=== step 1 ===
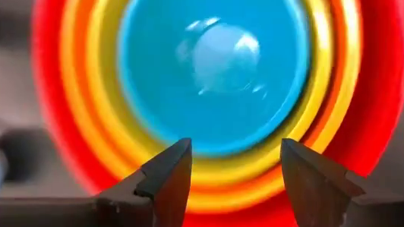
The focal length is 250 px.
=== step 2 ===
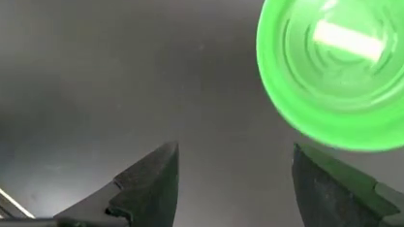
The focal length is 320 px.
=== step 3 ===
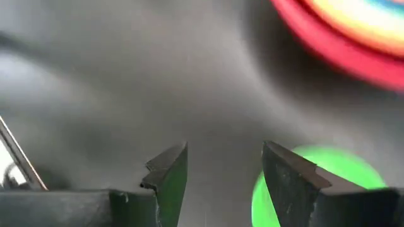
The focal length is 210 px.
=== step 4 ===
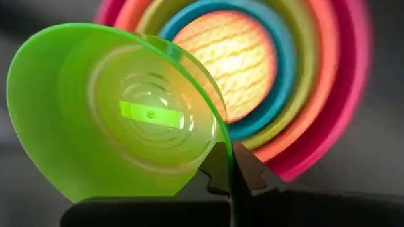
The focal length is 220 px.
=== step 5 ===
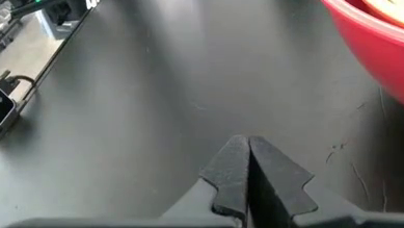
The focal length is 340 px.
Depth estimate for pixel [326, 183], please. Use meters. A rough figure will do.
0.21 meters
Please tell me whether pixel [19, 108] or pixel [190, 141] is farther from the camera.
Pixel [19, 108]
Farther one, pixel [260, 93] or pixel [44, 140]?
Pixel [44, 140]
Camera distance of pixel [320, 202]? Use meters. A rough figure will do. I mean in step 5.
0.06 meters
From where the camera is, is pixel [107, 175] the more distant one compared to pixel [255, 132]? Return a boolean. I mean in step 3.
True
